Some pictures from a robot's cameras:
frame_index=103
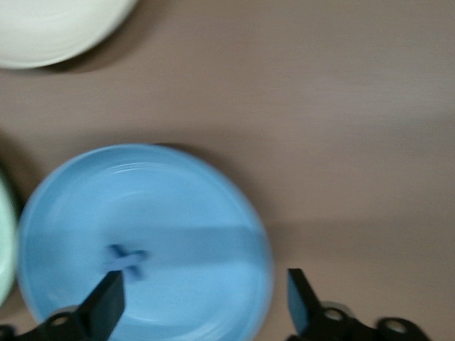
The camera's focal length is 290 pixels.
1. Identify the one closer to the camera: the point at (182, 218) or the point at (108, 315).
point at (108, 315)
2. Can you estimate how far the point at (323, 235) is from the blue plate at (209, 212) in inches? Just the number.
3.7
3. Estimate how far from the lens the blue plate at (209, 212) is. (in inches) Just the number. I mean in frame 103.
8.9
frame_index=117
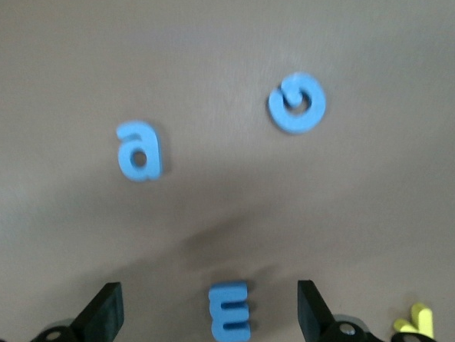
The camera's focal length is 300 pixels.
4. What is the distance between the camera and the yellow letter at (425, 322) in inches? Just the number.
7.2
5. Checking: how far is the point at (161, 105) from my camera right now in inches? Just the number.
6.9
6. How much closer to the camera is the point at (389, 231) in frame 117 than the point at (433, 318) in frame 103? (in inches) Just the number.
2.0
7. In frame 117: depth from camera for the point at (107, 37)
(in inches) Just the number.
6.7
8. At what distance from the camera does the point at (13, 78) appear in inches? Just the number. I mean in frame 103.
9.2
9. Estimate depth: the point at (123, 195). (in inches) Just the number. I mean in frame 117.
7.1
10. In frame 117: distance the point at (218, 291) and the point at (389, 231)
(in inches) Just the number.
4.5
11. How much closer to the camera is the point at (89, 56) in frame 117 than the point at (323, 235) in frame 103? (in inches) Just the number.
2.4
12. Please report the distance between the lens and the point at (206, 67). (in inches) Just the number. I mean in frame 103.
8.7
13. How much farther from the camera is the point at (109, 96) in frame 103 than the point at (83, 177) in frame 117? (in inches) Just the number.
2.0
